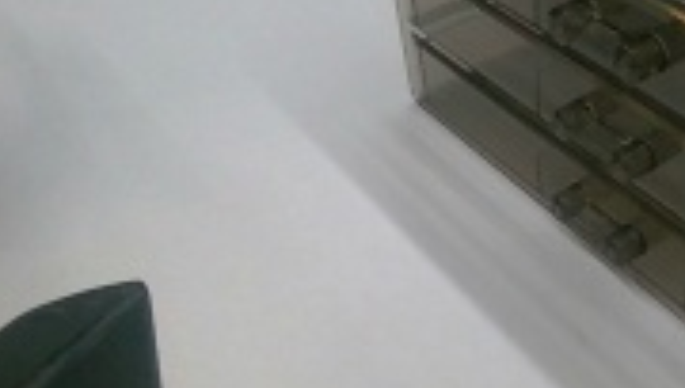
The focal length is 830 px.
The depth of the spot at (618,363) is 23.5 centimetres.
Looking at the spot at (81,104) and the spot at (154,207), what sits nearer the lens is the spot at (154,207).
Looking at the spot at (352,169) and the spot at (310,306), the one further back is the spot at (352,169).
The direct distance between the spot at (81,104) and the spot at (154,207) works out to 8.6 centimetres.
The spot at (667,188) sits 22.1 centimetres from the camera.
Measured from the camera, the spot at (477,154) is 31.8 centimetres away.
